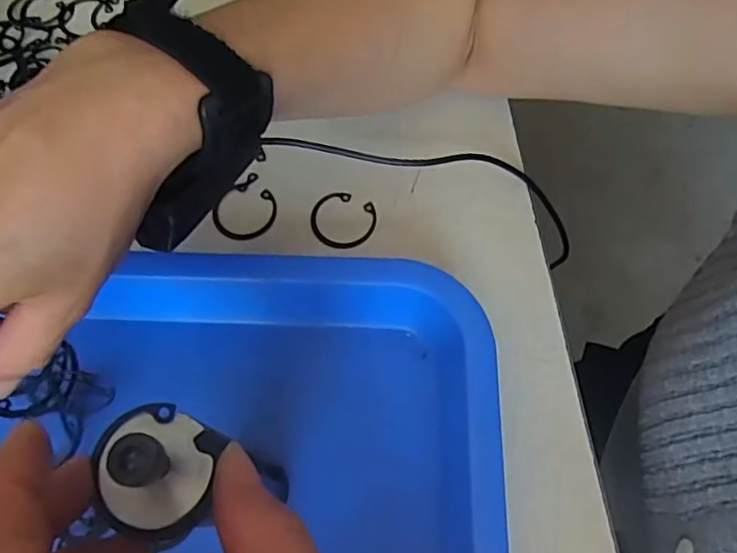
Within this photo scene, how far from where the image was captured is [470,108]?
35.0cm

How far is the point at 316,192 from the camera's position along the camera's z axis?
34.0cm

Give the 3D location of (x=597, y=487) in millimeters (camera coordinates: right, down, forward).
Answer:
(106, 97, 274)

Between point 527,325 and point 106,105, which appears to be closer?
point 106,105

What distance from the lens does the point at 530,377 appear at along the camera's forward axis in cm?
29.7

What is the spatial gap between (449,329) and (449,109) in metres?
0.142

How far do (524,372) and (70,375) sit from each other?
0.212 meters

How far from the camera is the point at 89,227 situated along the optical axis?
7.53 inches

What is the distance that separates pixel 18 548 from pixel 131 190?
0.121m

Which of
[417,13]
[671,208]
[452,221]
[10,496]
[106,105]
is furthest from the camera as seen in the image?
[671,208]

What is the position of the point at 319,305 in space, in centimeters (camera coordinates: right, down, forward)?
(-2.4, 1.4, 28.9)

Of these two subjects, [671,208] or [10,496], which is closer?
[10,496]

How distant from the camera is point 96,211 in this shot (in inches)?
7.50

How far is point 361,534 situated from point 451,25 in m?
0.244

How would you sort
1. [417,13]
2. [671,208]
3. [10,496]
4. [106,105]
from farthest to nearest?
[671,208]
[417,13]
[106,105]
[10,496]

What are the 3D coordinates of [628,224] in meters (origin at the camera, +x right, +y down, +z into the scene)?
(0.477, -0.094, 1.088)

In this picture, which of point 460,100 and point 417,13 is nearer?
point 417,13

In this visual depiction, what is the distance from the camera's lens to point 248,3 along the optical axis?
0.789 feet

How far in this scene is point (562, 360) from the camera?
0.981ft

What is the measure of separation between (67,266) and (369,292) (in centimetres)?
13.5

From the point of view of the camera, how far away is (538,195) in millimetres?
349

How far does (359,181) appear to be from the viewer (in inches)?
13.51

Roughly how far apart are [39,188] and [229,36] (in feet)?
0.286
